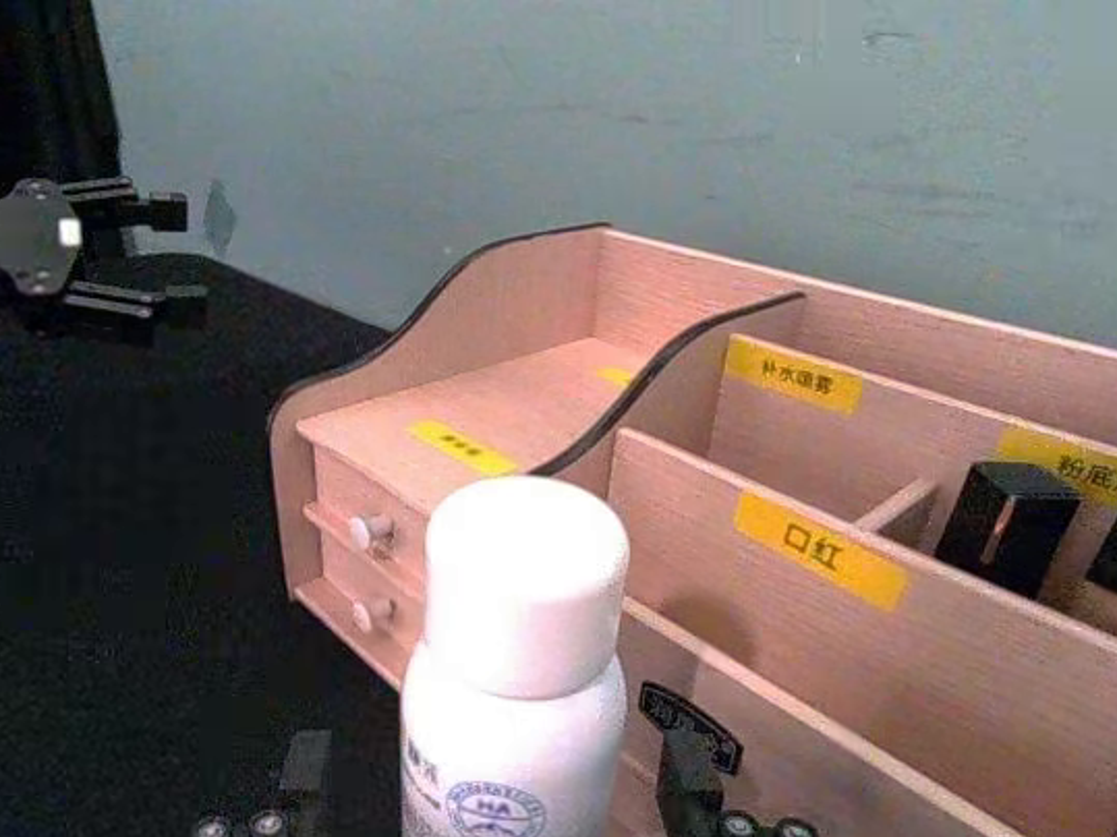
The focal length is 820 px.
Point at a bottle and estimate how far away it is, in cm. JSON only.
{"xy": [512, 695], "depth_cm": 14.0}
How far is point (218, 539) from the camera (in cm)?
39.3
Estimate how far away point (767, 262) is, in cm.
42.1
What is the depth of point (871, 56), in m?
0.354
